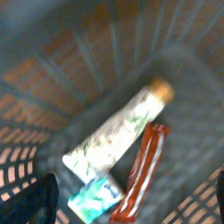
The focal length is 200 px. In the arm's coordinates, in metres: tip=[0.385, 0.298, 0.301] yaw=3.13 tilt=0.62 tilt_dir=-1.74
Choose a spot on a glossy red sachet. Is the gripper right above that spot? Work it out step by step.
Glossy red sachet: at (143, 171)
Where the gripper would land: (121, 156)
Gap right in the image ≈ 0.037 m
Gap up in the image ≈ -0.025 m
Image right, in the arm's axes = (cos(yaw), sin(yaw)) = (cos(3.13), sin(3.13)) = (-1.000, 0.012)
Image up, in the arm's axes = (-sin(yaw), cos(yaw)) = (-0.012, -1.000)
Move = gap right × image right + gap up × image up = 0.037 × (-1.000, 0.012) + (-0.025) × (-0.012, -1.000) = (-0.037, 0.025) m
New position = tip + move = (0.385, 0.298) + (-0.037, 0.025) = (0.348, 0.323) m
Length of the move = √((-0.037)² + 0.025²) = 0.045 m
Lined up (within 0.02 m)? 0.045 ≥ 0.02, so no
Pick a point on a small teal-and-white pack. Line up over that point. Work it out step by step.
Small teal-and-white pack: at (94, 196)
Where the gripper would land: (121, 156)
Gap right in the image ≈ -0.040 m
Gap up in the image ≈ -0.060 m
Image right, in the arm's axes = (cos(yaw), sin(yaw)) = (cos(3.13), sin(3.13)) = (-1.000, 0.012)
Image up, in the arm's axes = (-sin(yaw), cos(yaw)) = (-0.012, -1.000)
Move = gap right × image right + gap up × image up = -0.040 × (-1.000, 0.012) + (-0.060) × (-0.012, -1.000) = (0.041, 0.060) m
New position = tip + move = (0.385, 0.298) + (0.041, 0.060) = (0.426, 0.358) m
Length of the move = √(0.041² + 0.060²) = 0.073 m
Lined up before moving (within 0.02 m)? 0.073 ≥ 0.02, so no
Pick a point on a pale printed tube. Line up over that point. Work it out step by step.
Pale printed tube: at (116, 137)
Where the gripper would land: (121, 156)
Gap right in the image ≈ -0.008 m
Gap up in the image ≈ 0.033 m
Image right, in the arm's axes = (cos(yaw), sin(yaw)) = (cos(3.13), sin(3.13)) = (-1.000, 0.012)
Image up, in the arm's axes = (-sin(yaw), cos(yaw)) = (-0.012, -1.000)
Move = gap right × image right + gap up × image up = -0.008 × (-1.000, 0.012) + 0.033 × (-0.012, -1.000) = (0.008, -0.033) m
New position = tip + move = (0.385, 0.298) + (0.008, -0.033) = (0.393, 0.265) m
Length of the move = √(0.008² + (-0.033)²) = 0.034 m
Lined up before moving (within 0.02 m)? 0.034 ≥ 0.02, so no
